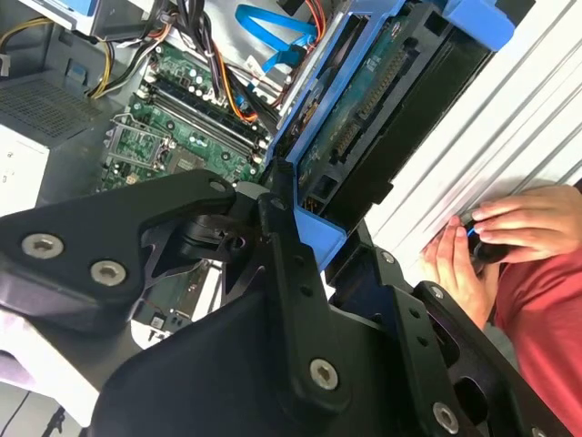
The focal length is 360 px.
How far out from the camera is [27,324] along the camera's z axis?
0.06 meters

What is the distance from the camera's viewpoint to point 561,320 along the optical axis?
62.2 centimetres

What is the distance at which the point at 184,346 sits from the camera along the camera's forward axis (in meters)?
0.07

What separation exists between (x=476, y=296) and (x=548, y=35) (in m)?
0.33

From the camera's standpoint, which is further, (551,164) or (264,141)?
(551,164)

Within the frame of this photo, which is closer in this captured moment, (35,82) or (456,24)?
(456,24)

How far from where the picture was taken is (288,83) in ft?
1.15

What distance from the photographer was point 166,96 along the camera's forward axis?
1.342 feet

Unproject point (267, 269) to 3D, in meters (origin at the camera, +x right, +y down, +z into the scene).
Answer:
(-0.005, 0.013, 0.088)

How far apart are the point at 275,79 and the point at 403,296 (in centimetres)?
37.6

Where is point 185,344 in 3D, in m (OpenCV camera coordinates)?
(-0.019, 0.023, 0.065)

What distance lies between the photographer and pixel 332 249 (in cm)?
12.2

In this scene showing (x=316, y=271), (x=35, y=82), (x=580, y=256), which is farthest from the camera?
(x=580, y=256)

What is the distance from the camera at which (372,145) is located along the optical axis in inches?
4.47

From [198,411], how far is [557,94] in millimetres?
520

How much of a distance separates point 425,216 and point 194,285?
33.3 cm

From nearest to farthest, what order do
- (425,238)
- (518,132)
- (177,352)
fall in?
(177,352) < (518,132) < (425,238)

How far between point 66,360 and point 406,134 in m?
0.10

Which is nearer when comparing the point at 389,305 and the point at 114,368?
the point at 114,368

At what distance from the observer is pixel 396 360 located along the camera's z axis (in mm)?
80

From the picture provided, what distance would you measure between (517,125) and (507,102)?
0.03m

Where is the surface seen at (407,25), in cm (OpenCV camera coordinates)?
(3.4, -5.5, 10.2)

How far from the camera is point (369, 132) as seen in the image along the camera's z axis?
113 millimetres
